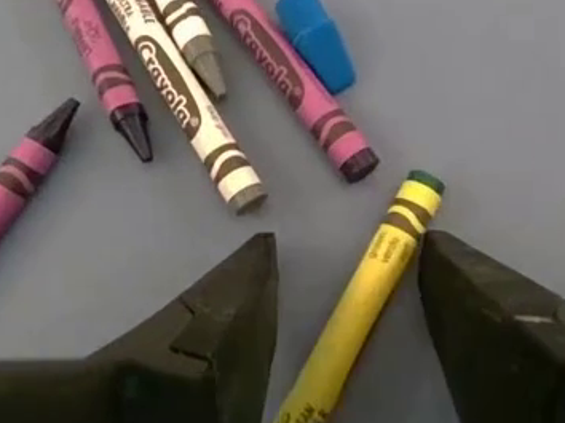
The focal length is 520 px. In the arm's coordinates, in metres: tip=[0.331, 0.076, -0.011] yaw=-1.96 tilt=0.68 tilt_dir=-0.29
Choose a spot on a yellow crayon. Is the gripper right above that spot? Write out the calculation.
Yellow crayon: at (356, 307)
Where the gripper would land: (354, 262)
Error right in the image: about 0.001 m
Error up in the image: about -0.009 m
Image right, in the arm's axes = (cos(yaw), sin(yaw)) = (cos(-1.96), sin(-1.96)) = (-0.379, -0.925)
Image up, in the arm's axes = (-sin(yaw), cos(yaw)) = (0.925, -0.379)
Move = error right * image right + error up * image up = 0.001 * (-0.379, -0.925) + (-0.009) * (0.925, -0.379) = (-0.009, 0.002) m
Goal = tip + move = (0.331, 0.076) + (-0.009, 0.002) = (0.322, 0.078) m
Length of the move = sqrt((-0.009)^2 + 0.002^2) = 0.009 m
Lined up (within 0.02 m)? 0.009 < 0.02, so yes
